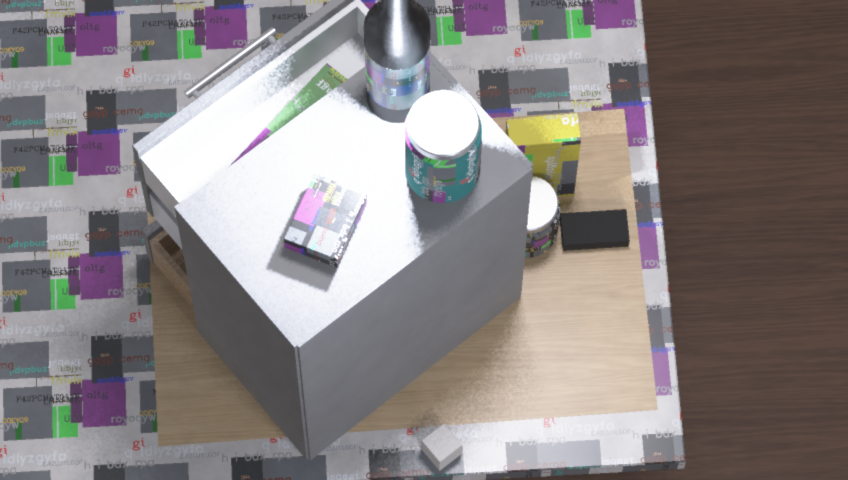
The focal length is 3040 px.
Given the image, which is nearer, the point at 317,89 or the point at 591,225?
the point at 317,89

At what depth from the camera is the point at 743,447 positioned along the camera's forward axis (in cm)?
473.6

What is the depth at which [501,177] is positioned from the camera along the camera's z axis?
3.58 m

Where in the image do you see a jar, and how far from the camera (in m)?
(442,147), 3.444 m

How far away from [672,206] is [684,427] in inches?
14.74

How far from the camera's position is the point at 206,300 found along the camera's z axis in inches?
148.37

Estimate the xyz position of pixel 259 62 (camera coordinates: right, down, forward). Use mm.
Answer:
(-198, -213, 3645)

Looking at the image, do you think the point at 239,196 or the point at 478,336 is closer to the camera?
the point at 239,196

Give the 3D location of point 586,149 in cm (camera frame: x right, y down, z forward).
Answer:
(21.7, -12.1, 405.6)

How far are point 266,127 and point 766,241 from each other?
4.549ft

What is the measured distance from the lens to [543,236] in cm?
393.4

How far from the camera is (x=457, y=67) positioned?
13.454 feet

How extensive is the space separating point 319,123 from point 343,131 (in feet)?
0.10

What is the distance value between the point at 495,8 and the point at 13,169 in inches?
27.06

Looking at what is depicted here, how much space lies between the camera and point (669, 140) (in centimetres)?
493.1

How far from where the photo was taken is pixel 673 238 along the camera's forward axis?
486.7 centimetres

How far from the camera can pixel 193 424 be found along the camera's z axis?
3.91 meters
